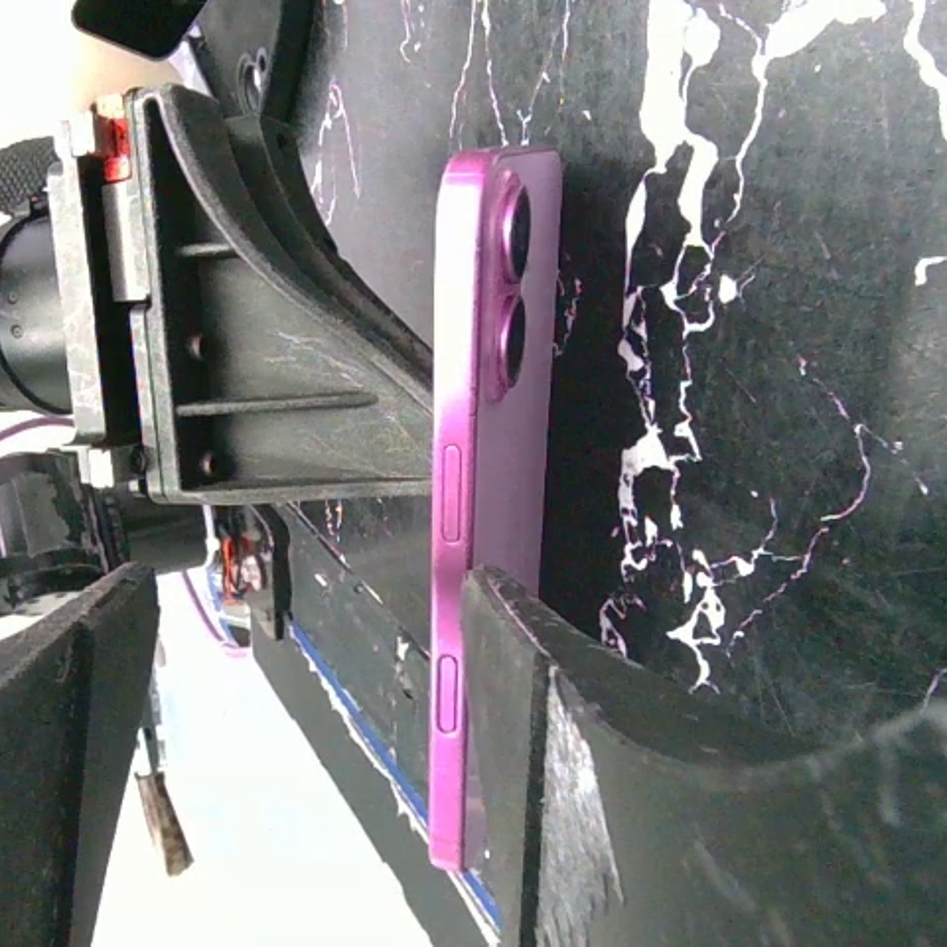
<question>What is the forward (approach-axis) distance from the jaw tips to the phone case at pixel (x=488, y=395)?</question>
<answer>2.5 cm ahead.</answer>
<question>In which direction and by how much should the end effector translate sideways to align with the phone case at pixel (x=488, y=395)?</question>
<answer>Roughly 3.3 cm right for the phone case at pixel (x=488, y=395).</answer>
